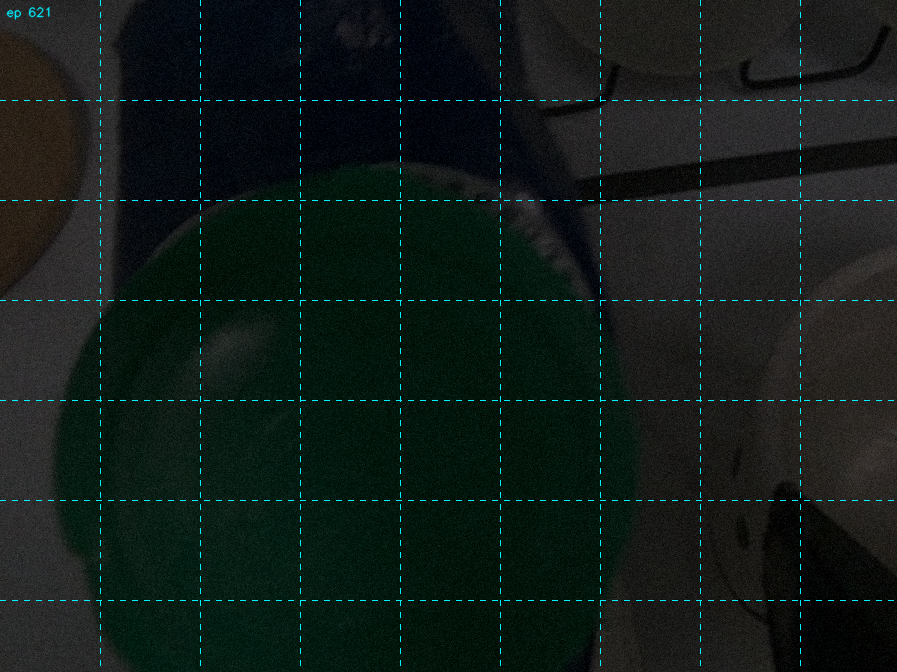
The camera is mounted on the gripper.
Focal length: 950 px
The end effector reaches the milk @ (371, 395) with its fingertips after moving 1.5 centimetres left, 3.6 centimetres up and 3.2 centimetres back.
